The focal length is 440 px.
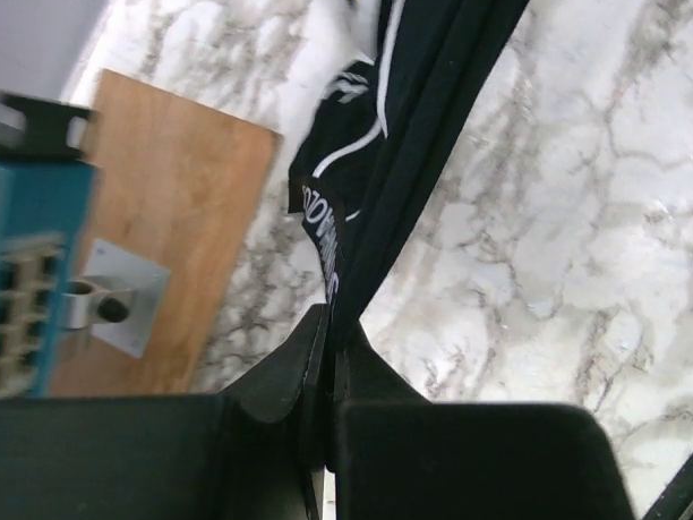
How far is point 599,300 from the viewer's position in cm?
36.5

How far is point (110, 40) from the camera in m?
0.493

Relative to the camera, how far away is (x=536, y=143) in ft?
1.239

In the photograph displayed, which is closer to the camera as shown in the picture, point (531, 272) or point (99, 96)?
point (531, 272)

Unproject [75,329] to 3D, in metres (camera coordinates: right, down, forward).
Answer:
(-0.254, 0.065, 0.416)

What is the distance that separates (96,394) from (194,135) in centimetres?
29.9

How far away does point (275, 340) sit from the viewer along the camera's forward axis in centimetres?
44.2

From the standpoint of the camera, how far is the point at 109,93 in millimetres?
480

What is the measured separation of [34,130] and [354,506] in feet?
0.539

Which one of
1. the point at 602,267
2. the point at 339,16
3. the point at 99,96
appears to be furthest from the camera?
the point at 99,96

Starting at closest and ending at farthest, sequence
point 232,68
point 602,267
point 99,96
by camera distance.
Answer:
point 602,267, point 232,68, point 99,96

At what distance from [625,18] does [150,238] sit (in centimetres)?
48.0

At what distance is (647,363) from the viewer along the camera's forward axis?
1.165ft

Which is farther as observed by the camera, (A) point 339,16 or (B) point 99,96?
(B) point 99,96

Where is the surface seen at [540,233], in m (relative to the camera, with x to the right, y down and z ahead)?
(0.167, -0.022, 0.377)

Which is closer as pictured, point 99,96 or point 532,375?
point 532,375

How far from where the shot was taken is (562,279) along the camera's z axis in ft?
1.221

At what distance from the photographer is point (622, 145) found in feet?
1.181

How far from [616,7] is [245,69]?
33.8 cm

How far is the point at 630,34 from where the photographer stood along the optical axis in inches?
14.12

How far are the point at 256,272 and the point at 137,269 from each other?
13.0cm

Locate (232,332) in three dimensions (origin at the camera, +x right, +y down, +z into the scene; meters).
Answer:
(-0.116, 0.074, 0.454)

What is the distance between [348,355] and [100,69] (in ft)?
1.761
